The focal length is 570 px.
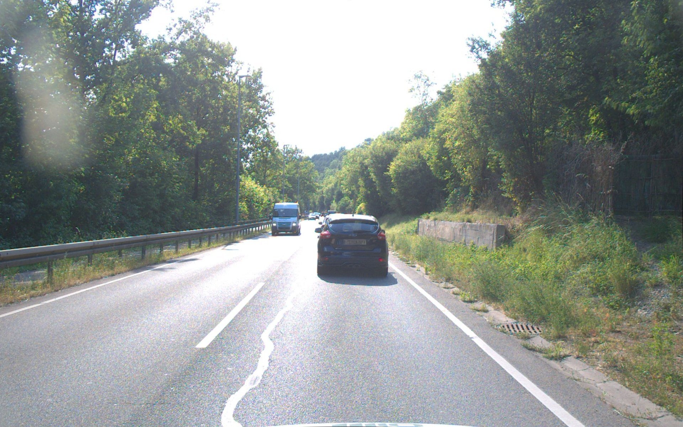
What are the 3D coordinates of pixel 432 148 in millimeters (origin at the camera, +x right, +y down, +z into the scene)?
(5645, -3930, 38221)

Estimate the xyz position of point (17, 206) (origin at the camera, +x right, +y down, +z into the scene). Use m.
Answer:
(-10.37, -0.11, 18.05)

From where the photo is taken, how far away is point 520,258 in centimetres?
1356

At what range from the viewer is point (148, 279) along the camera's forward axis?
43.0ft

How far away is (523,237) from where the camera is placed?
15.4 metres

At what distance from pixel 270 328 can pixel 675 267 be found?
6.67m

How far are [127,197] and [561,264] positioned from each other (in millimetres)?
22109

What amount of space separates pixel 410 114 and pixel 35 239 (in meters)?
38.6

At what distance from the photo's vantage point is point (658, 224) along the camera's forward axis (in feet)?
37.3

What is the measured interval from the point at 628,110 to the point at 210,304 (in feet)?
32.7

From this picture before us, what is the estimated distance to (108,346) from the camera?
21.2 ft

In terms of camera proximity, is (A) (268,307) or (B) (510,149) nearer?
(A) (268,307)

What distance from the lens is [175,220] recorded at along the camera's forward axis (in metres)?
35.0

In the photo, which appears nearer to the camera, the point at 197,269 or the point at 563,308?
the point at 563,308

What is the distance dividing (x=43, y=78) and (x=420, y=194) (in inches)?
1208

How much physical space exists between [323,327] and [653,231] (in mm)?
7581

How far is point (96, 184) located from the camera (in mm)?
23633

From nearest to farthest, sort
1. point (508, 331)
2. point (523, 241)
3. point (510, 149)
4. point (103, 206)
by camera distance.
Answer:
point (508, 331)
point (523, 241)
point (510, 149)
point (103, 206)

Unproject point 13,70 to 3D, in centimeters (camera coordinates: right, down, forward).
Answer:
(-1030, -410, 1776)

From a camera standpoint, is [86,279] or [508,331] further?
[86,279]

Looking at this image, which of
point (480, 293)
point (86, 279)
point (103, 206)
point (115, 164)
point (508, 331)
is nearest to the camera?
point (508, 331)

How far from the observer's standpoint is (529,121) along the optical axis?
63.6 feet

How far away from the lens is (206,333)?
23.5 feet
